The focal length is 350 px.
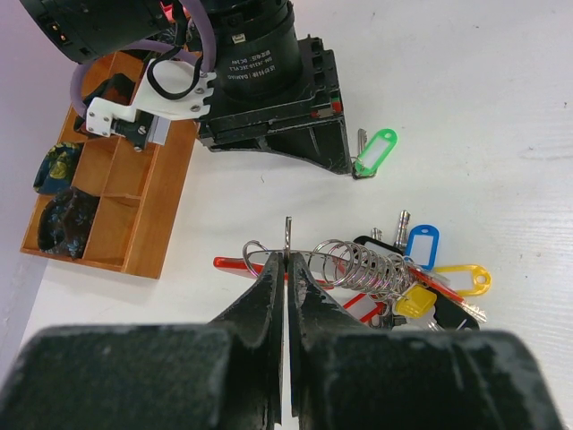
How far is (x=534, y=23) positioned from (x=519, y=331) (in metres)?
0.24

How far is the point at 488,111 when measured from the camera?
10.95 inches

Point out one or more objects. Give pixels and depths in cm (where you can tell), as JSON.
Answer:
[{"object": "red strap", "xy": [233, 263]}, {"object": "green tag", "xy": [375, 152], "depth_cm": 31.7}, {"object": "keyring", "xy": [288, 234]}]

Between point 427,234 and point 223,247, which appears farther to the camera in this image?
point 223,247

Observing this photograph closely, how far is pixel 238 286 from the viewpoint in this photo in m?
0.35

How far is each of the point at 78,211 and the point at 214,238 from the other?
0.567 ft

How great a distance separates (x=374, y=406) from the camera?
0.096 ft

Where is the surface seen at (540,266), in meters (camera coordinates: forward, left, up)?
(0.232, -0.167, -0.035)

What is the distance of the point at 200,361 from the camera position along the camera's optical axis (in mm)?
32

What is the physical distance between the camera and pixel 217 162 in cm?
41.8

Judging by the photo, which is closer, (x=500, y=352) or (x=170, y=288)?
(x=500, y=352)

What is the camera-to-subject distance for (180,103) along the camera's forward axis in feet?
0.75

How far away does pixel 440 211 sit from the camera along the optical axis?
27.5 centimetres

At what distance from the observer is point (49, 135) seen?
0.55 metres

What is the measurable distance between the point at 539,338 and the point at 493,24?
0.26 metres

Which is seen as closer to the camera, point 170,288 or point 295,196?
point 295,196

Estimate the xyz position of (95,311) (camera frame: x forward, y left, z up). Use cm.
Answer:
(45.3, 25.7, -12.7)

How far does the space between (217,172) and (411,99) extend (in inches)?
8.91
